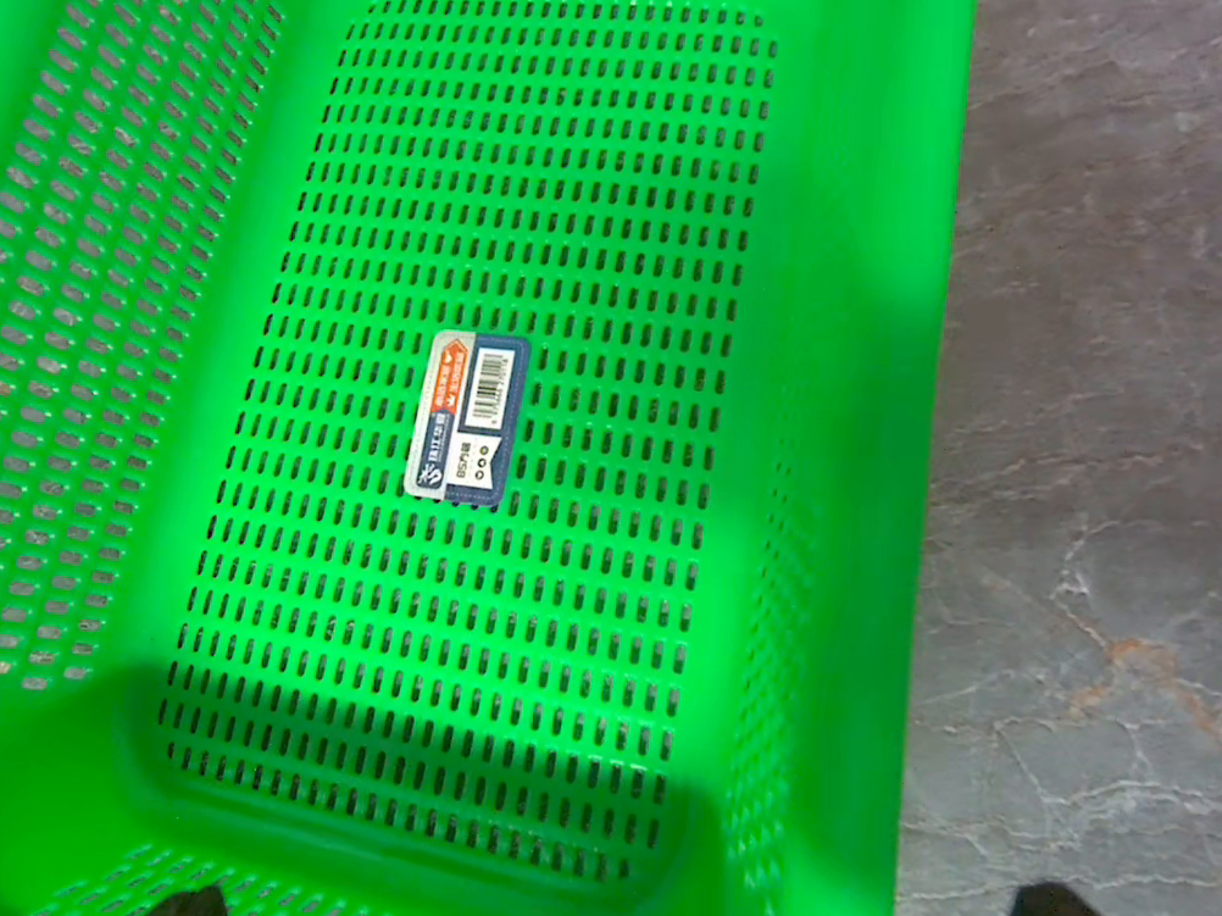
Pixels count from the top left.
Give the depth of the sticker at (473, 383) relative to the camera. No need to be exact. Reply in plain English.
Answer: The sticker at (473, 383) sits 28 centimeters from the camera.
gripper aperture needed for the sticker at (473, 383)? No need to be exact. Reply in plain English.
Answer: The breadth of the sticker at (473, 383) is about 3 centimeters.
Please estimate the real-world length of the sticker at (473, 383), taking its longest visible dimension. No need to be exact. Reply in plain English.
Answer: Physically, the sticker at (473, 383) is about 5 centimeters in length.
